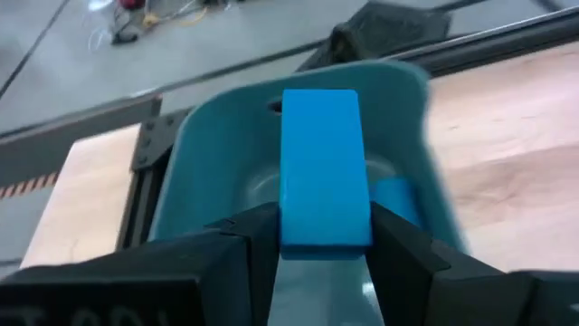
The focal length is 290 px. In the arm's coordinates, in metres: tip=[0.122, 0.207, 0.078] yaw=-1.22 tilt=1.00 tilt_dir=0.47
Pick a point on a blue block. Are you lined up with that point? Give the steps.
Blue block: pixel (324, 196)
Where the gripper would land if it went straight down: (319, 217)
Error right in the picture ≈ 0.004 m
Error up in the picture ≈ 0.001 m
Picture right, in the arm's axes = (cos(yaw), sin(yaw)) = (cos(-1.22), sin(-1.22)) = (0.344, -0.939)
Picture up, in the arm's axes = (-sin(yaw), cos(yaw)) = (0.939, 0.344)
Move = error right × picture right + error up × picture up = 0.004 × (0.344, -0.939) + 0.001 × (0.939, 0.344) = (0.002, -0.003) m
Target = tip + move = (0.122, 0.207) + (0.002, -0.003) = (0.124, 0.204) m
Length of the move = √(0.002² + (-0.003)²) = 0.004 m
Lined up (within 0.02 m)? 0.004 < 0.02, so yes
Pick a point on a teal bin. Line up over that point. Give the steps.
Teal bin: pixel (222, 180)
Where the gripper would land if it went straight down: (319, 217)
Error right in the picture ≈ -0.072 m
Error up in the picture ≈ 0.065 m
Picture right, in the arm's axes = (cos(yaw), sin(yaw)) = (cos(-1.22), sin(-1.22)) = (0.344, -0.939)
Picture up, in the arm's axes = (-sin(yaw), cos(yaw)) = (0.939, 0.344)
Move = error right × picture right + error up × picture up = -0.072 × (0.344, -0.939) + 0.065 × (0.939, 0.344) = (0.036, 0.090) m
Target = tip + move = (0.122, 0.207) + (0.036, 0.090) = (0.158, 0.297) m
Length of the move = √(0.036² + 0.090²) = 0.097 m
Lined up before the move (within 0.02 m)? 0.097 ≥ 0.02, so no
